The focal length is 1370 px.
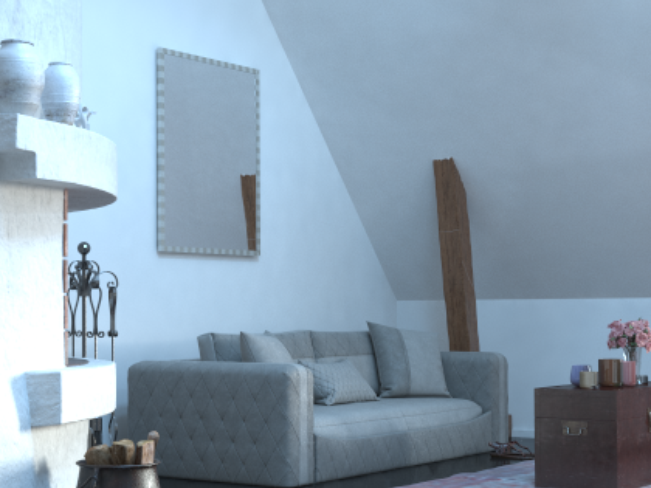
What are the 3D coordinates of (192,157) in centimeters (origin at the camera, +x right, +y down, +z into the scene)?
(-79, -52, 818)

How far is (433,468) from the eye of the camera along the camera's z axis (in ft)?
25.0

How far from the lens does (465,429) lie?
8251 millimetres

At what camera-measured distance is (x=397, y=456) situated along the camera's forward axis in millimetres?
7584

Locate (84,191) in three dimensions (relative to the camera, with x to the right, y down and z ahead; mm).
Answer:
(-987, -216, 5581)

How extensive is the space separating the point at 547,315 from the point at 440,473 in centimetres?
237

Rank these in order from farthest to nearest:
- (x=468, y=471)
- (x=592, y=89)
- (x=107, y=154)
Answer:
(x=592, y=89) > (x=468, y=471) > (x=107, y=154)

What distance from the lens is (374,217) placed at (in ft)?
31.8

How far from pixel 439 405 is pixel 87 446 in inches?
115

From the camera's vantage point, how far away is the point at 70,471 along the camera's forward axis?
5462 millimetres

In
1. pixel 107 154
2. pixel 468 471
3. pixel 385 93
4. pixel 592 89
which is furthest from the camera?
pixel 385 93

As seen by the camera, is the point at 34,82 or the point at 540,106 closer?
the point at 34,82

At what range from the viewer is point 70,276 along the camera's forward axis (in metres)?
7.10

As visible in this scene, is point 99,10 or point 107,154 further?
point 99,10

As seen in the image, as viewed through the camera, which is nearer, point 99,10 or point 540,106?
point 99,10

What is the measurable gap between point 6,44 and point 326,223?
4.59 metres

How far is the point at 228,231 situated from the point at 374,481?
2066mm

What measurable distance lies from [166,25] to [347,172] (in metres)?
1.98

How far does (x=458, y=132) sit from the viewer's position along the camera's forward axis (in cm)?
888

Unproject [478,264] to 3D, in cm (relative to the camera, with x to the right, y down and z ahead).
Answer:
(105, 14, 955)

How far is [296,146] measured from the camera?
914 centimetres

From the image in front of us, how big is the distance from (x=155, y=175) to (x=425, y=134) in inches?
77.5

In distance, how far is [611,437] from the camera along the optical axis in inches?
260
